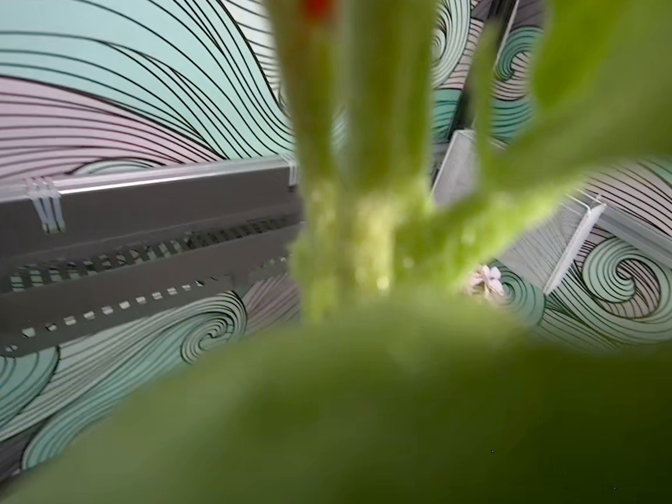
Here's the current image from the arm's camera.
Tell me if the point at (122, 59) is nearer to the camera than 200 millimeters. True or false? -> False.
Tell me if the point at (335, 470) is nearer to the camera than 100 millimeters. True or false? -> True.
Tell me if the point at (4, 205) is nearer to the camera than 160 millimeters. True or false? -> False.
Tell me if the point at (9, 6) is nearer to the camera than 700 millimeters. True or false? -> True.
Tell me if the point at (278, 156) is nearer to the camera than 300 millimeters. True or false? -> False.
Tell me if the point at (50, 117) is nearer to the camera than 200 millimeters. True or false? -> False.
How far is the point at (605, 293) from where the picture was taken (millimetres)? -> Around 632 millimeters.
